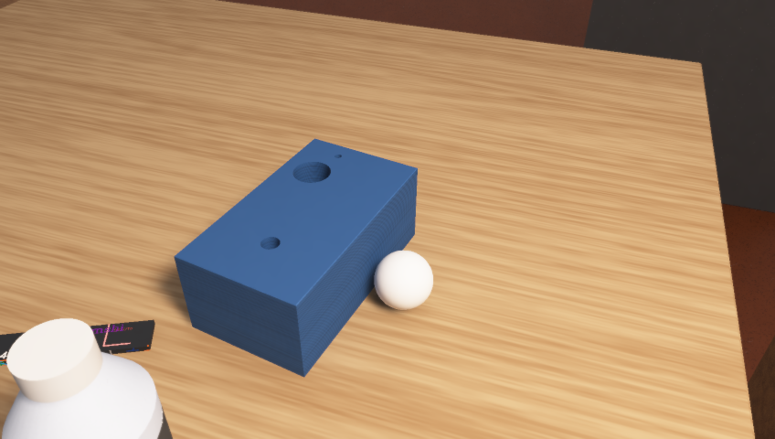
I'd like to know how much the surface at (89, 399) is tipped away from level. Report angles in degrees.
57
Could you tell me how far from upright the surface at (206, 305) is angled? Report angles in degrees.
0
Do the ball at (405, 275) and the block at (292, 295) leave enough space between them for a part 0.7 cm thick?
No
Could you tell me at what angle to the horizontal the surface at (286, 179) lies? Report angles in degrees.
0
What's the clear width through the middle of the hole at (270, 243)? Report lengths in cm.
1.2
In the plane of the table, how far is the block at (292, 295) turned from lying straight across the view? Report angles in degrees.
62
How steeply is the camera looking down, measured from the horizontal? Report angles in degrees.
38
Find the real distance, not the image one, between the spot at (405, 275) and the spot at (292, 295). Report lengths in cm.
8.4
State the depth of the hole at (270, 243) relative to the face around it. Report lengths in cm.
0.9
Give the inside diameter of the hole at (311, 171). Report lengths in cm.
2.7
